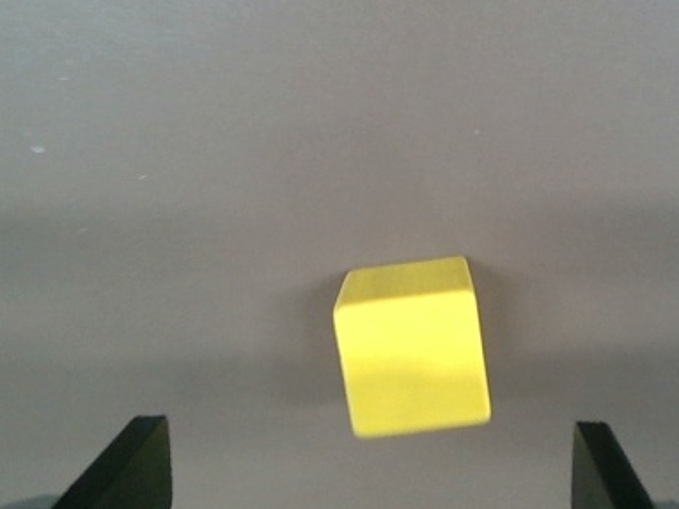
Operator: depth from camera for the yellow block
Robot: around 0.242 m
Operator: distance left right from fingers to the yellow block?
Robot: right: 0.007 m
